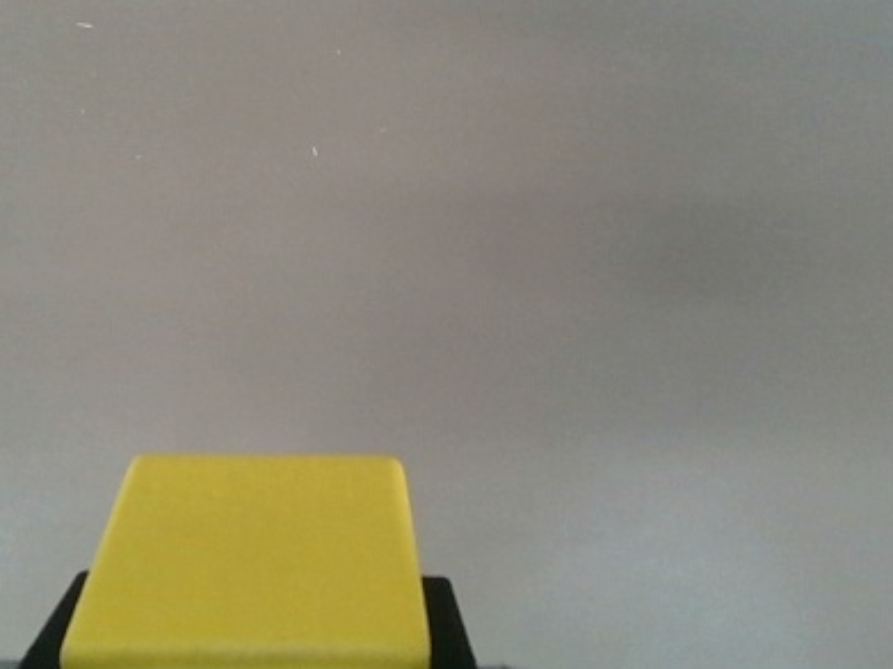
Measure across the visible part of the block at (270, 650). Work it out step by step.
True size ≈ 4.8 cm
Edges: (62, 650), (430, 650)
Size in the image = 430 − 62 = 368 px
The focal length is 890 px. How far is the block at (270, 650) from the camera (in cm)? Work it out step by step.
Depth = focal length × true size ÷ size in the image = 890 × 4.8 ÷ 368 = 11.6 cm
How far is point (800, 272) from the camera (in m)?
0.51
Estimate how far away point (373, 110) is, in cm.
45.0
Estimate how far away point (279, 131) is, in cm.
45.4
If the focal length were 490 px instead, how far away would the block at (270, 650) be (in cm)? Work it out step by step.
Depth = focal length × true size ÷ size in the image = 490 × 4.8 ÷ 368 = 6.4 cm
